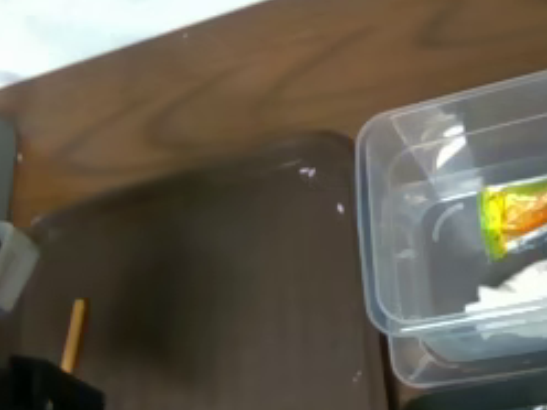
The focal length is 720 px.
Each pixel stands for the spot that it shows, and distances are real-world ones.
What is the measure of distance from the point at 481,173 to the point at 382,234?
0.309ft

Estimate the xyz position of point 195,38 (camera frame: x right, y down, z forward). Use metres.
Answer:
(-0.064, -0.144, 0.646)

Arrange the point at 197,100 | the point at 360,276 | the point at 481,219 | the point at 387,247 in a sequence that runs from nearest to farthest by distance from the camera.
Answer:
the point at 387,247 → the point at 481,219 → the point at 360,276 → the point at 197,100

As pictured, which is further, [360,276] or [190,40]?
[190,40]

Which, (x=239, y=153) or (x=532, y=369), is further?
(x=239, y=153)

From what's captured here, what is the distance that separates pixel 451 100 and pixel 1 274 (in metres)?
0.246

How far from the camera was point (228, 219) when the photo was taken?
541mm

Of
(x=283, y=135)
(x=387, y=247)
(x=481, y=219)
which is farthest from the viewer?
(x=283, y=135)

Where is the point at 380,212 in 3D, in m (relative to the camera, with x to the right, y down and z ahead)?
(0.060, 0.004, 0.389)

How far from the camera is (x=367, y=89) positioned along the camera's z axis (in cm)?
54.0

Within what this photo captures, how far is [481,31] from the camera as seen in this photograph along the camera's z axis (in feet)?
1.701

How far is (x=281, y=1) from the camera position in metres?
0.622

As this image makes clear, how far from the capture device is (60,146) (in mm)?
656

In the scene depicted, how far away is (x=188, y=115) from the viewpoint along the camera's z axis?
60.8cm

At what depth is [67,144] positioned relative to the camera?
0.654 meters

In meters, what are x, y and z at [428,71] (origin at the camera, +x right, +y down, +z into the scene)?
(0.116, -0.099, 0.523)

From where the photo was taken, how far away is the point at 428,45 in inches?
21.04

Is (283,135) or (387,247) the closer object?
(387,247)

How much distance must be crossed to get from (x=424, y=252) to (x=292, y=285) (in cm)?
9.6

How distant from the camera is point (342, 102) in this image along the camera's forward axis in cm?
54.5

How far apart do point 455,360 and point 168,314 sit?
0.213 m

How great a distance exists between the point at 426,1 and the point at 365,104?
3.97 inches

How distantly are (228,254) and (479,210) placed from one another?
18.8 centimetres
